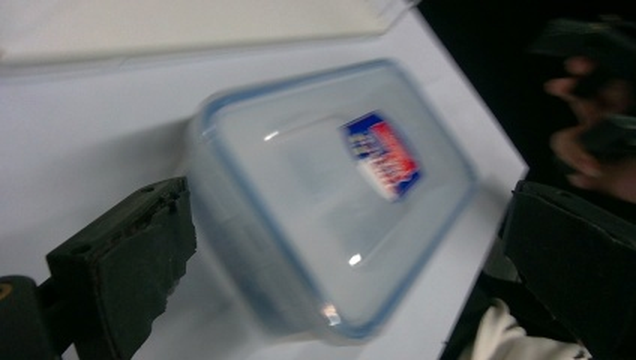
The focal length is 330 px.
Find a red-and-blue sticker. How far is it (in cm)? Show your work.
Location: (387, 162)
Edges: (359, 118), (404, 192)
Size in pixels = sqrt((404 - 359)^2 + (192 - 118)^2) = 87 px
Real size: about 5.0 cm
Depth = focal length * real size / size in pixels = 330 * 5.0 / 87 = 19.0 cm
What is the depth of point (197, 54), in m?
0.229
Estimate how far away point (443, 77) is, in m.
0.491
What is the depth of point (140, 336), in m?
0.069
